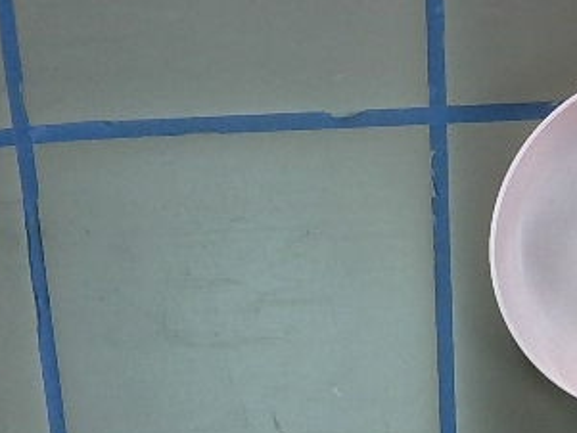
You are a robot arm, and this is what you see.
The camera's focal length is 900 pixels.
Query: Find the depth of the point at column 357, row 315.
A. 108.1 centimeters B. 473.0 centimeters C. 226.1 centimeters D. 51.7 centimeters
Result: D
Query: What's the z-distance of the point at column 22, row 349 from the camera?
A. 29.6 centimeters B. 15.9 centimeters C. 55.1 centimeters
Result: C
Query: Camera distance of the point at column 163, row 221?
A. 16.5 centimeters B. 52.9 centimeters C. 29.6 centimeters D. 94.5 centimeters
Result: B
